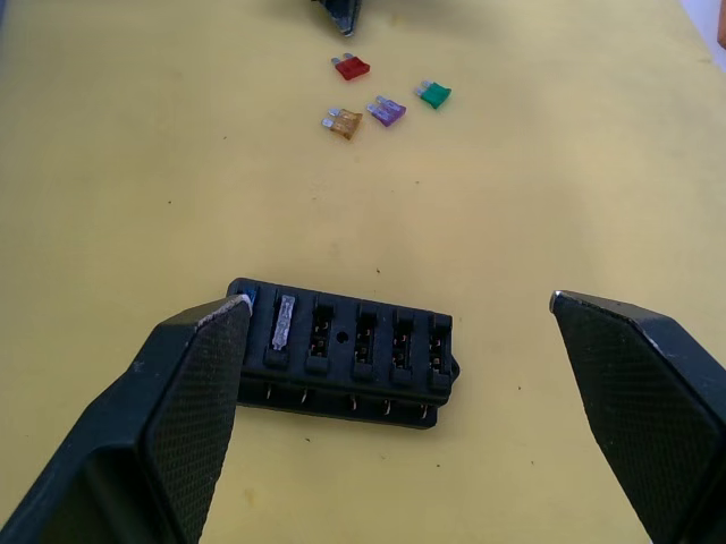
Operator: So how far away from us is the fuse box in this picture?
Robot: 17.0 centimetres
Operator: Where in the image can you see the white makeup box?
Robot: not in frame
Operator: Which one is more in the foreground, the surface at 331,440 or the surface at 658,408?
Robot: the surface at 658,408
